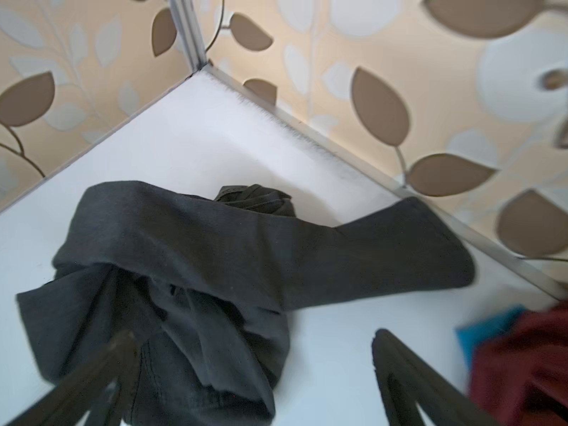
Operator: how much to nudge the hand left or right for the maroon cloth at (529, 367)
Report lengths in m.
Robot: 0.261 metres right
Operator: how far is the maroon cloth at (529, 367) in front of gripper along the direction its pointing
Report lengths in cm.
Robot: ~7.1 centimetres
